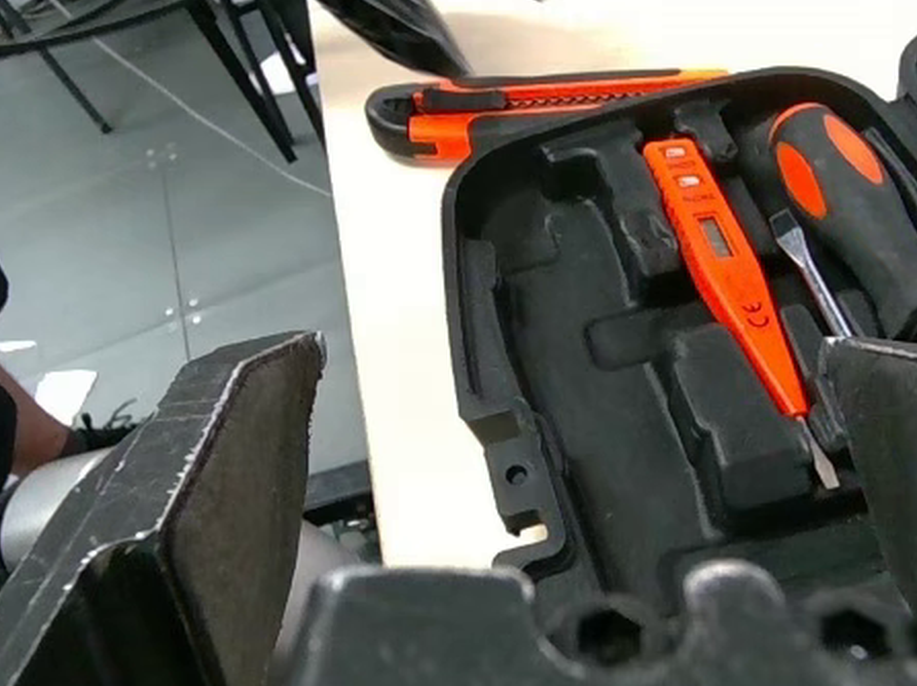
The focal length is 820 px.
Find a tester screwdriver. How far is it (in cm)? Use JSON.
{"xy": [844, 194], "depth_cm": 22.8}
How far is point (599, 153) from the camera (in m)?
0.259
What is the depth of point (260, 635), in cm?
7.3
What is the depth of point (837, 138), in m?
0.238
